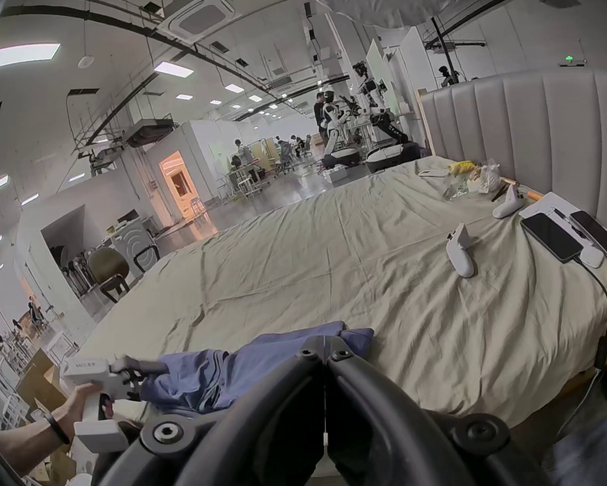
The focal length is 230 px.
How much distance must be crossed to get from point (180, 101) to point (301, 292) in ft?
28.907

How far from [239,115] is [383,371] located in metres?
8.588

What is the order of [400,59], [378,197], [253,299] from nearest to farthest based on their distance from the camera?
[253,299] → [378,197] → [400,59]

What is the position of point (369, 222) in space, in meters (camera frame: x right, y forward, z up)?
(0.204, 0.679, 0.062)

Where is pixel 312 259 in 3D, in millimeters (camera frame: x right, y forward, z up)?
(25, 618, -46)

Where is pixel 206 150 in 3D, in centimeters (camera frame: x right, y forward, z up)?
(-332.1, 685.8, 309.4)

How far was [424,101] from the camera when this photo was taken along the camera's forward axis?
2.962 feet

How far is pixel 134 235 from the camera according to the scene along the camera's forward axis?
2.476 meters

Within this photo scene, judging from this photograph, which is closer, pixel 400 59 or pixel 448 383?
pixel 448 383

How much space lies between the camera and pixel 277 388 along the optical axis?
0.068m

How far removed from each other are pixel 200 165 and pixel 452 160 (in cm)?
768.3

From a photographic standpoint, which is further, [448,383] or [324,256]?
[324,256]

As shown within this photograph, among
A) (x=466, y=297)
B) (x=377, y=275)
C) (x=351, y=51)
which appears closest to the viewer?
(x=466, y=297)

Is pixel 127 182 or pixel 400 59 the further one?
pixel 127 182

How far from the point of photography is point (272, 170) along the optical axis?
22.793 ft

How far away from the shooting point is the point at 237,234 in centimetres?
113.5

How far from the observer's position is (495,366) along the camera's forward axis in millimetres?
189

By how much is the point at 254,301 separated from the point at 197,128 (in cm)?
803.4

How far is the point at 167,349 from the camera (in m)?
0.489

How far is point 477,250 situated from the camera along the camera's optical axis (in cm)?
37.6

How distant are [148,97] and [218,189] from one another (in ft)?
14.106

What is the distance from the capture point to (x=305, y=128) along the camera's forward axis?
699.9 centimetres

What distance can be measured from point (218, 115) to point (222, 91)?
2.828 ft
